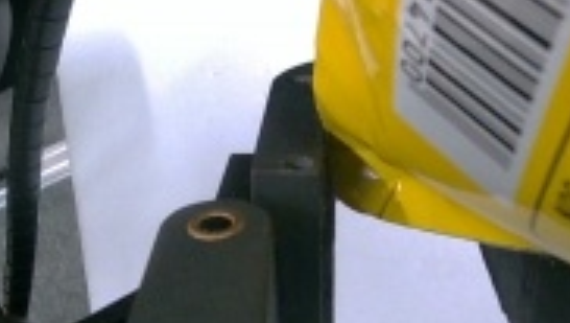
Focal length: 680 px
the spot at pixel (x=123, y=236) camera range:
27.1 centimeters
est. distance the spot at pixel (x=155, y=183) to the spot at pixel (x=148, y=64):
7.3 centimeters
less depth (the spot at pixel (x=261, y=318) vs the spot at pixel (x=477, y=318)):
The spot at pixel (x=261, y=318)
